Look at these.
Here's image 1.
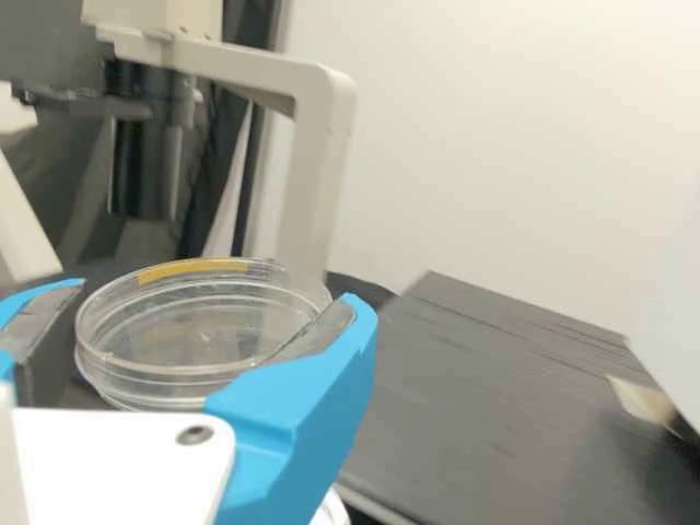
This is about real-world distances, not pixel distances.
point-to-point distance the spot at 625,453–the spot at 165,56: 0.463 meters.
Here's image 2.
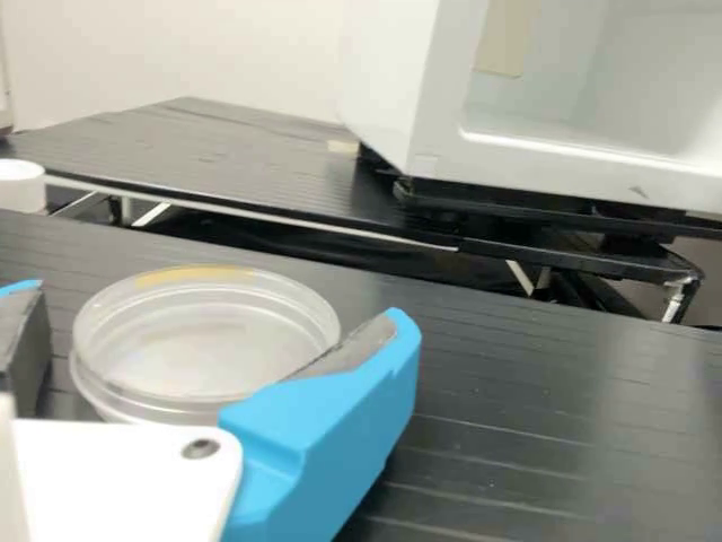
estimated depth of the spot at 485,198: 0.397 meters.
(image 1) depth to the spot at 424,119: 1.004 meters.
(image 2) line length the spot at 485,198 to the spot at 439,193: 0.037 meters.
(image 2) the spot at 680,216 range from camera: 0.421 meters.
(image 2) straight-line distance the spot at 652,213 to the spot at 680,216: 0.025 meters.
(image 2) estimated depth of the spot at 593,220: 0.405 meters.
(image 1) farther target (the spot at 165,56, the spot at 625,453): The spot at 625,453.
